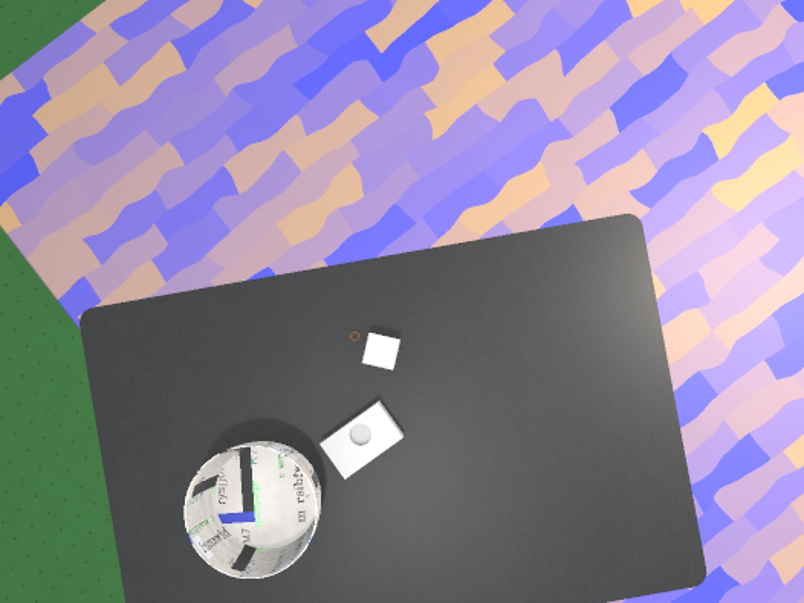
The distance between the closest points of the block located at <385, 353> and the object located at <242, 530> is 4.3 inches.
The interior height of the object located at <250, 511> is 2.5 inches.
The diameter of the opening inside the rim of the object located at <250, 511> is 4.8 inches.
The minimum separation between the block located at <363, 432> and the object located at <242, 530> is 0.8 inches.
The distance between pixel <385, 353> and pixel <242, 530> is 9.3 inches.
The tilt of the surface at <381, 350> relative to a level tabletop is 0°.
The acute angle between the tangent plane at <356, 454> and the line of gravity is 89°.
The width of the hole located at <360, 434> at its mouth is 0.9 inches.
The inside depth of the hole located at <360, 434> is 0.5 inches.
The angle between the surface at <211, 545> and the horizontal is 85°.
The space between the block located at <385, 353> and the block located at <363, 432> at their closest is 1.4 inches.
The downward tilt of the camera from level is 86°.
